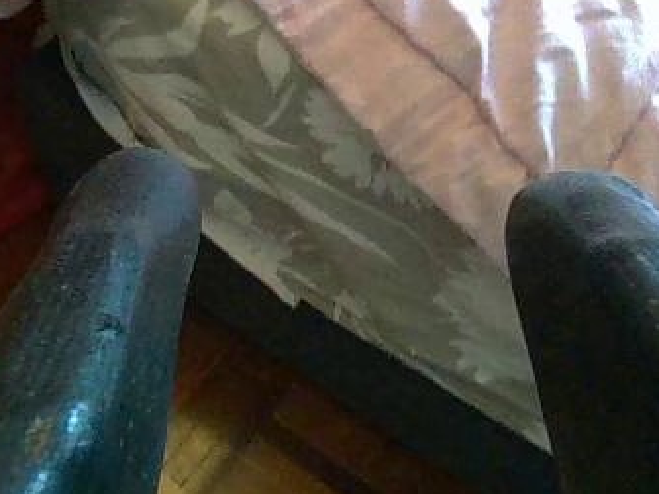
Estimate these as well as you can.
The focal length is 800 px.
Give the depth of pixel (557,218) relative to the camera. No need to be exact. Answer: 90 mm
For this image, determine the depth of pixel (234,487). No need to be exact. Answer: 724 mm
Report the depth value at pixel (459,26). No need to be exact. Answer: 419 mm
I need to know if pixel (473,0) is closer than 200 mm to the camera. Answer: no
Would pixel (297,269) be farther from the viewpoint than pixel (475,281)? Answer: yes
What depth does the camera see pixel (422,46) at? No need to be exact. Answer: 426 mm
Roughly how far is pixel (473,0) from pixel (557,218) in the actual scene? No need to be exact. Answer: 365 mm
